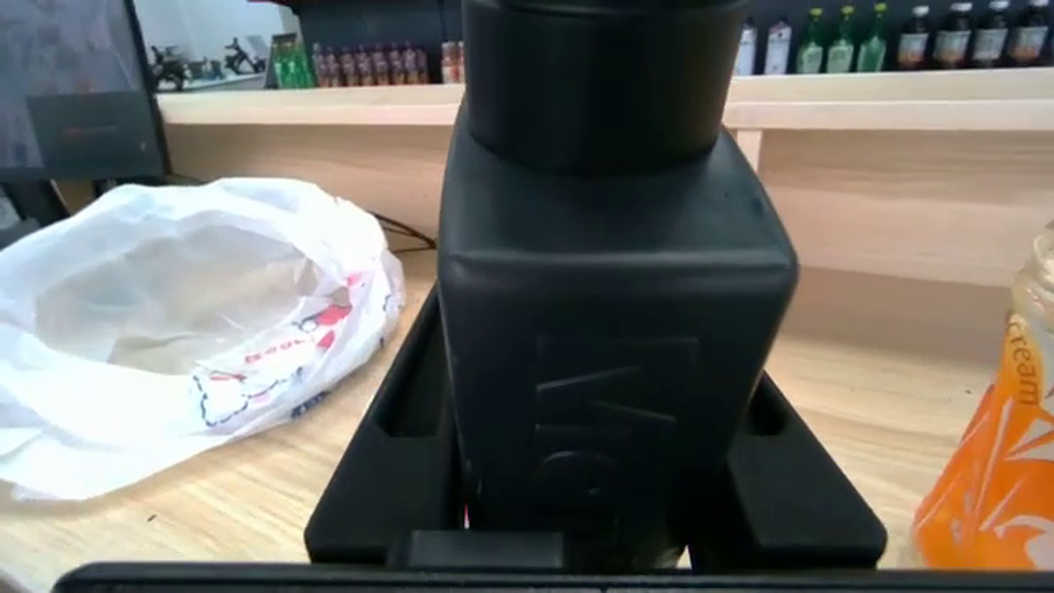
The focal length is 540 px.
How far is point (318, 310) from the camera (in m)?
0.542
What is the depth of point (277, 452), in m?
0.373
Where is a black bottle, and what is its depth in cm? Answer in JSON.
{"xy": [620, 264], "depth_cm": 5.4}
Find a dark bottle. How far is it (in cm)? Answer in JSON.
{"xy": [993, 27], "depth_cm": 132.4}
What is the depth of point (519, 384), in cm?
6.2
